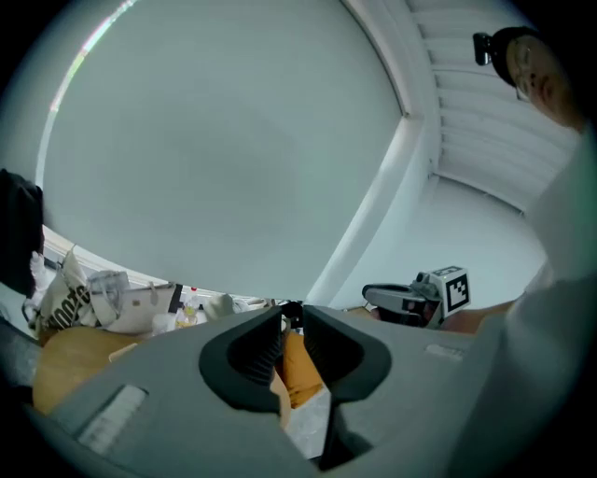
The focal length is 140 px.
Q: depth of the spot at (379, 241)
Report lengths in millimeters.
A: 1042 mm, roughly.
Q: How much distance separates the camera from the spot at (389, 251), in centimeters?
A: 132.2 cm.
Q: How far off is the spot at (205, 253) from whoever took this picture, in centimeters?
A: The camera is 57.2 cm from the spot at (205, 253).
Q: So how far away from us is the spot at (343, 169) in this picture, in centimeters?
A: 81.2 cm or so.
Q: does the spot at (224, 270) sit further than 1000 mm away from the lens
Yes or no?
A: no
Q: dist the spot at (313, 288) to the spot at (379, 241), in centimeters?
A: I get 65.5 cm.
